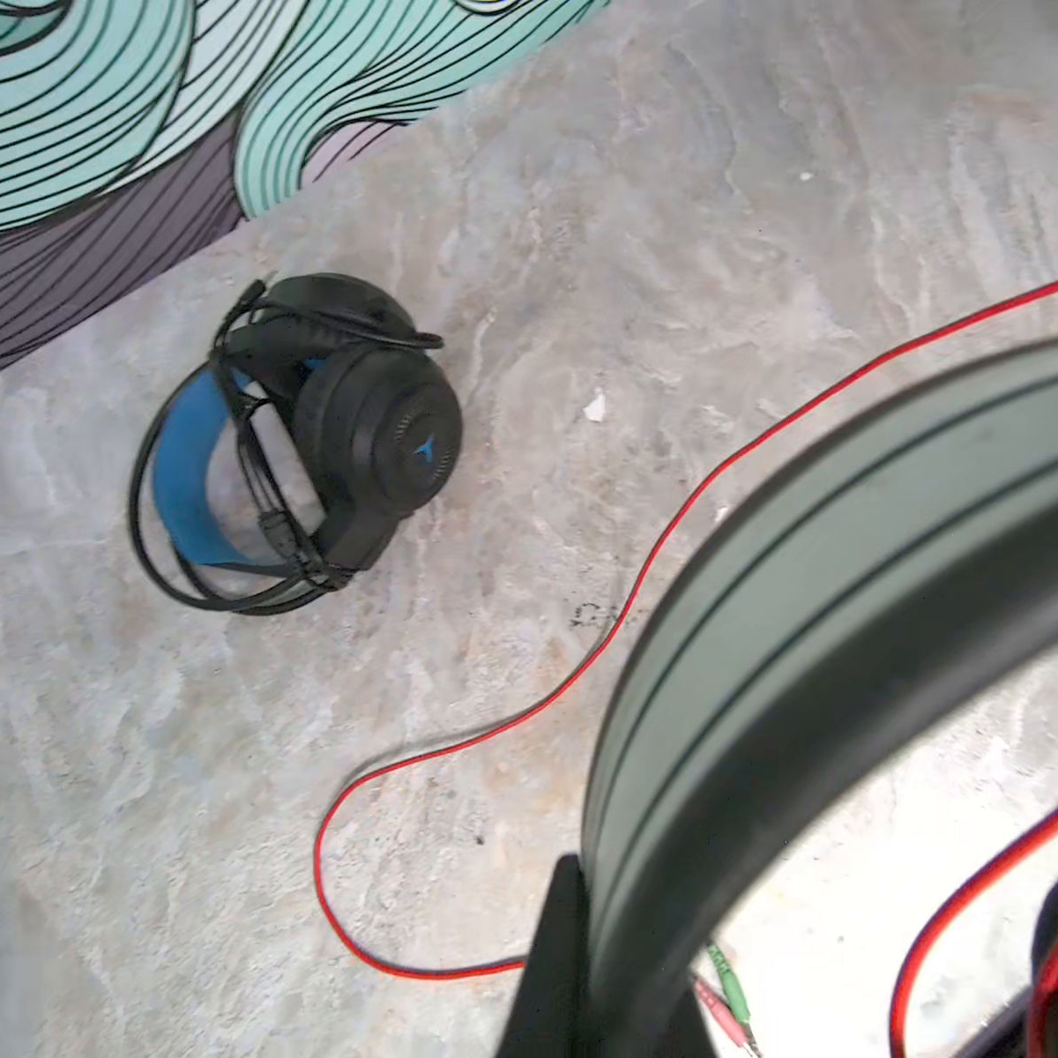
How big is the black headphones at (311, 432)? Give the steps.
Real size ≈ 23.8 cm
Edges: (191, 605), (400, 306)
Apparent size = √((400 - 191)² + (605 - 306)²) = 365 px
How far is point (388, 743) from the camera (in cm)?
36.8
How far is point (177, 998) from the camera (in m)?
0.34
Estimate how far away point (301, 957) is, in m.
0.34
